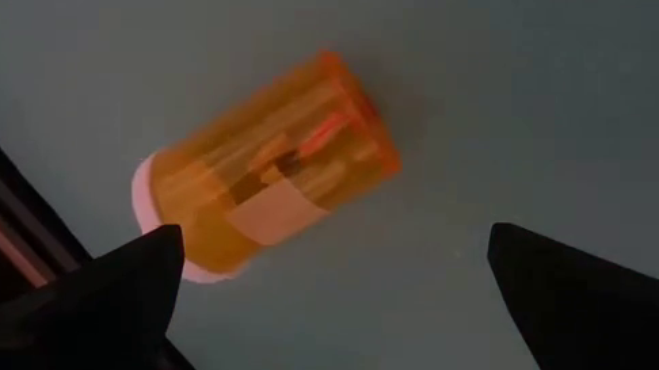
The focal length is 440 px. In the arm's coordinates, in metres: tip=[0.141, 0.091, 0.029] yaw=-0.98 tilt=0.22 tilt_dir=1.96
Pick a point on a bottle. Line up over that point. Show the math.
Bottle: pixel (296, 152)
Going straight down, the gripper lands at: (351, 200)
Offset right in the picture ≈ -0.010 m
Offset up in the picture ≈ 0.025 m
Picture right, in the arm's axes = (cos(yaw), sin(yaw)) = (cos(-0.98), sin(-0.98)) = (0.557, -0.830)
Picture up, in the arm's axes = (-sin(yaw), cos(yaw)) = (0.830, 0.557)
Move = offset right × picture right + offset up × picture up = -0.010 × (0.557, -0.830) + 0.025 × (0.830, 0.557) = (0.015, 0.022) m
New position = tip + move = (0.141, 0.091) + (0.015, 0.022) = (0.156, 0.113) m
Distance to move = √(0.015² + 0.022²) = 0.027 m
Lined up before the move (within 0.02 m)? 0.027 ≥ 0.02, so no
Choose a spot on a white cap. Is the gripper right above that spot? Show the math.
White cap: pixel (141, 208)
Going straight down, the gripper lands at: (351, 200)
Offset right in the picture ≈ -0.049 m
Offset up in the picture ≈ 0.010 m
Picture right, in the arm's axes = (cos(yaw), sin(yaw)) = (cos(-0.98), sin(-0.98)) = (0.557, -0.830)
Picture up, in the arm's axes = (-sin(yaw), cos(yaw)) = (0.830, 0.557)
Move = offset right × picture right + offset up × picture up = -0.049 × (0.557, -0.830) + 0.010 × (0.830, 0.557) = (-0.019, 0.046) m
New position = tip + move = (0.141, 0.091) + (-0.019, 0.046) = (0.122, 0.137) m
Distance to move = √((-0.019)² + 0.046²) = 0.050 m
Lined up (within 0.02 m)? 0.050 ≥ 0.02, so no
